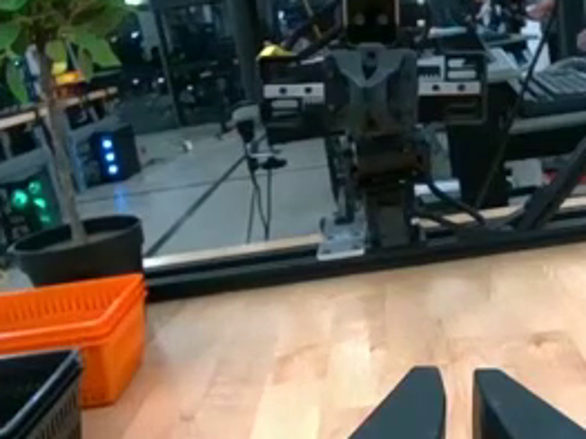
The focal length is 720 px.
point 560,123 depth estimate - 110.1cm
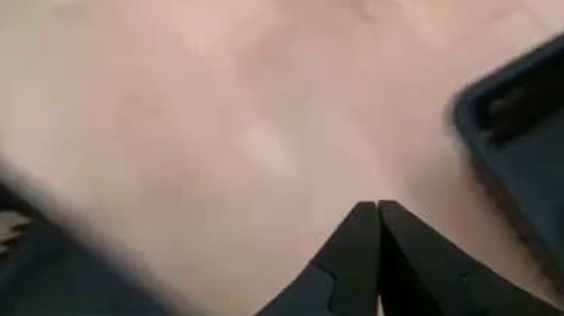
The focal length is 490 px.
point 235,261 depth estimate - 19.3cm
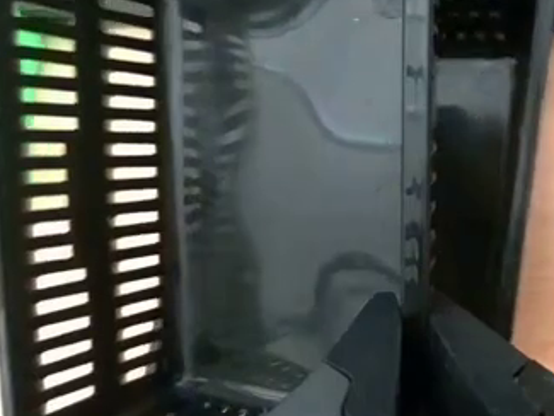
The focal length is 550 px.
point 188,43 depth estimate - 17.4cm
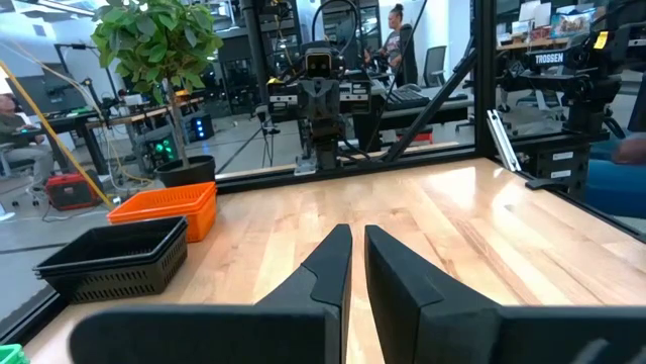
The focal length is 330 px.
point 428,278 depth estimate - 6.8cm
